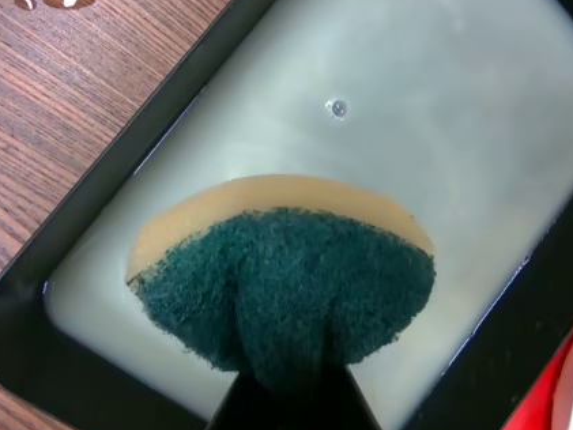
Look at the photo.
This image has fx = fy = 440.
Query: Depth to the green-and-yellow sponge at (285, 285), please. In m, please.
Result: 0.078 m
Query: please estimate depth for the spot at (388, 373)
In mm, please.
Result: 210 mm
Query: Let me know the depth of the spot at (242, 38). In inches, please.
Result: 7.0 in
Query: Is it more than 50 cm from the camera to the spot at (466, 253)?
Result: nope
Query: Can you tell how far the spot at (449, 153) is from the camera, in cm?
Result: 20.5 cm
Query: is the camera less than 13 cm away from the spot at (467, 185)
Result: nope
